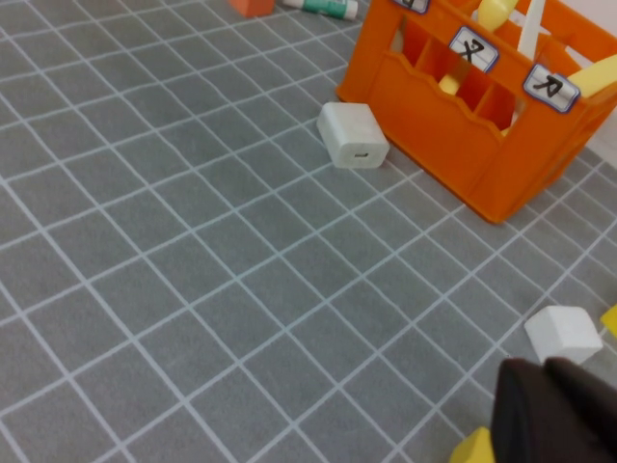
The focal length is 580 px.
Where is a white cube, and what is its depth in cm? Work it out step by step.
Location: (357, 144)
Endpoints: (338, 103), (367, 167)
Span in pixels = sqrt((367 - 338)^2 + (167 - 103)^2) = 70 px
True span ≈ 6.1 cm
Depth = focal length * true span / span in pixels = 580 * 6.1 / 70 = 50.5 cm
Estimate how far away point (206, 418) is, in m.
0.32
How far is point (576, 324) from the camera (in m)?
0.41
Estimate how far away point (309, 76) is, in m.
0.57
